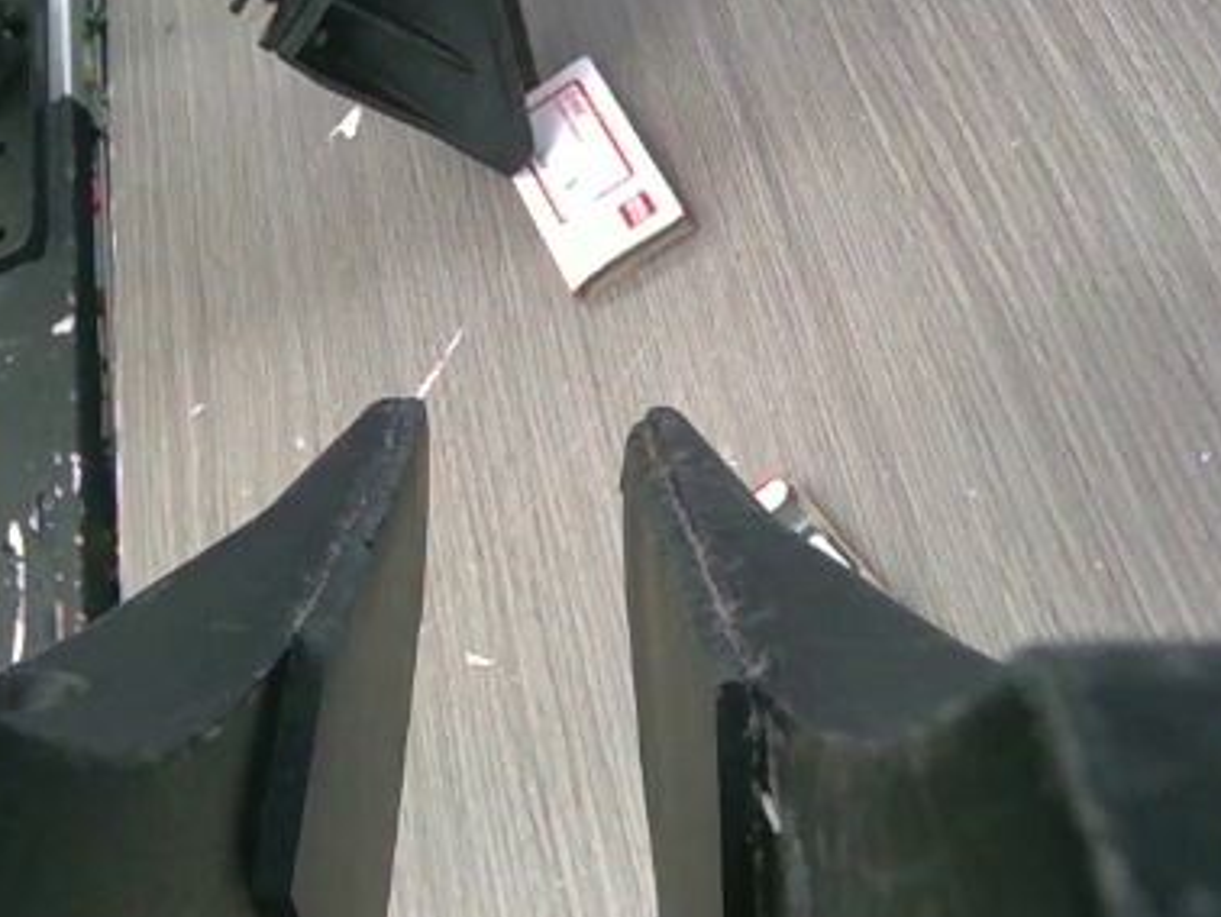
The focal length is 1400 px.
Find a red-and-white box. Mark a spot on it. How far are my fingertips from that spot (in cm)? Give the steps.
Where the fingertips would meet: pixel (516, 432), depth ≈ 14.9 cm
Red-and-white box: pixel (595, 195), depth ≈ 40.8 cm
Ahead = object depth − fingertip depth = 40.8 − 14.9 = 25.9 cm
Right of the fingertips ≈ 1.8 cm
Down from the fingertips ≈ -3.8 cm
Distance = √(ahead² + right² + down²) = √(25.9² + 1.8² + (-3.8)²) = 26.2 cm
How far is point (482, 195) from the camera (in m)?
0.44
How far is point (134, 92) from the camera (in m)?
0.53
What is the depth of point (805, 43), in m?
0.41
